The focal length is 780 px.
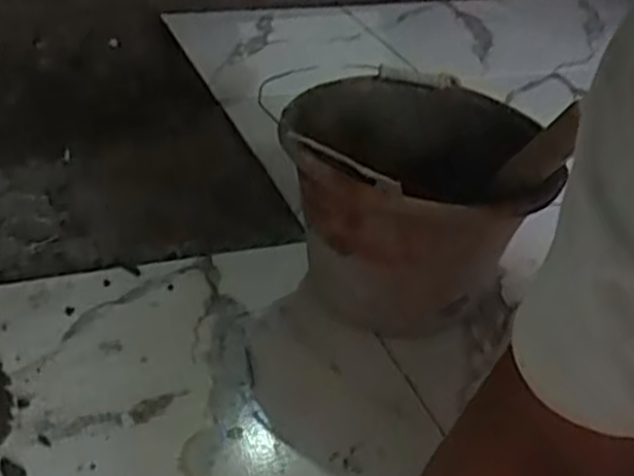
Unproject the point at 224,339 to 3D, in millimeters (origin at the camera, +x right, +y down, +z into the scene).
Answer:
(-94, 104, 799)

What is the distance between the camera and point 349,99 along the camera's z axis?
2.871ft

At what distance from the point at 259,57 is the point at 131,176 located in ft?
1.318

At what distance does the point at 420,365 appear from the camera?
0.830 m

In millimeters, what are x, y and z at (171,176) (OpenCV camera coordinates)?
(-232, -98, 1240)

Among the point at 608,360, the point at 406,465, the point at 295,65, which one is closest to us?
the point at 608,360

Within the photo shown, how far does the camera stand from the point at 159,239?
102.8 centimetres

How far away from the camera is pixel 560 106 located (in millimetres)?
1477

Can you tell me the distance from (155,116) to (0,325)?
0.576 metres

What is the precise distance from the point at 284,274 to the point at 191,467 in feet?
1.021

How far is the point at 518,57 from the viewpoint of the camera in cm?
156.8

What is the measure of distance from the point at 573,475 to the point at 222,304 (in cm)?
52.4

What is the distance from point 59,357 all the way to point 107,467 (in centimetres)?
14.6

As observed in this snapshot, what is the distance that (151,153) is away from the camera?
1.204m

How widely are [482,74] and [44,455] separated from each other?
1.119m

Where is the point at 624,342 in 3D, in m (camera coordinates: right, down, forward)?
(0.123, 0.042, 0.320)

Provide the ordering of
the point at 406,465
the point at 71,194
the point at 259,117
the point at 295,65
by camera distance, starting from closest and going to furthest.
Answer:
the point at 406,465 < the point at 71,194 < the point at 259,117 < the point at 295,65

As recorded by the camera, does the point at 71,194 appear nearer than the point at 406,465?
No

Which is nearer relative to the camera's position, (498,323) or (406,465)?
(406,465)

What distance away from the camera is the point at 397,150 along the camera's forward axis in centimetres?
87.0

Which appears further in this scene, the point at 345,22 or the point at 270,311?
the point at 345,22

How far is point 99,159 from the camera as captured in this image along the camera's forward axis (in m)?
1.153

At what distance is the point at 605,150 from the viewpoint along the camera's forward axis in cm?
30.1
